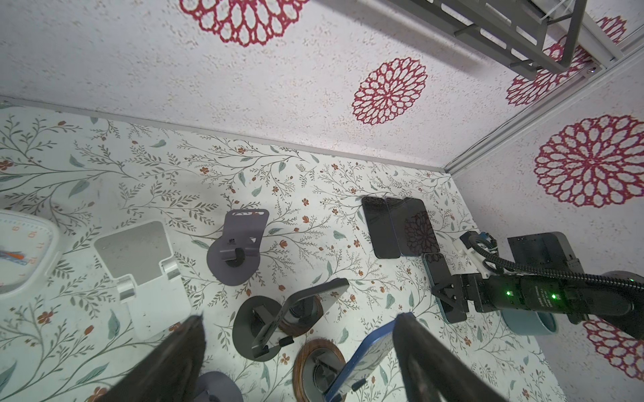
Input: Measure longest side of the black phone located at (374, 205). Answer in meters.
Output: I'd put the black phone located at (374, 205) at 0.142 metres.
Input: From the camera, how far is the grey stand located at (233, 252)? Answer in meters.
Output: Depth: 0.325 metres.
